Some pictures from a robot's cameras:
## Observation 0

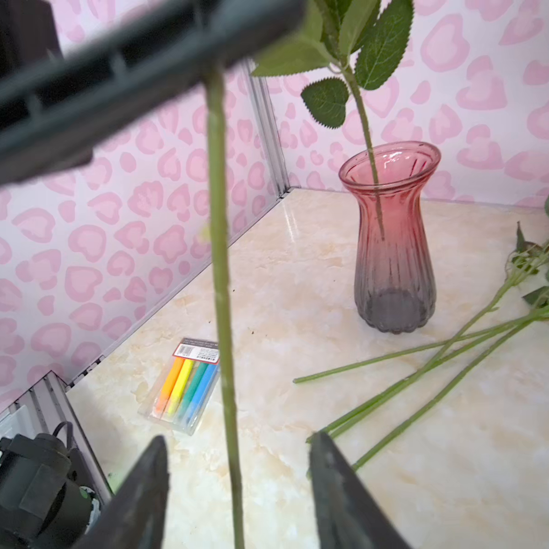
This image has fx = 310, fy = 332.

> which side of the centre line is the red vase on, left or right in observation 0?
Right
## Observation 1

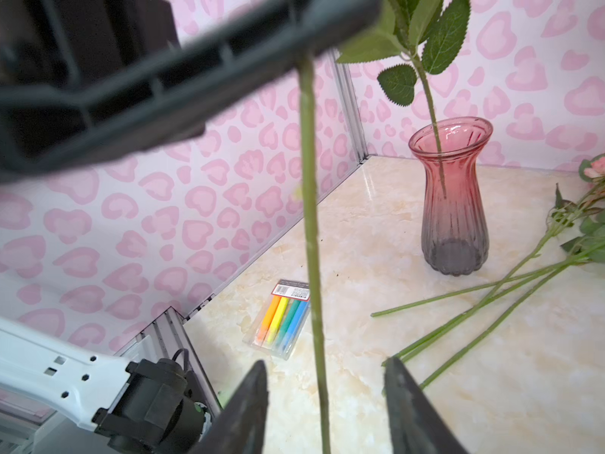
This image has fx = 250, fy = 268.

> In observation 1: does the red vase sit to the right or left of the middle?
Right
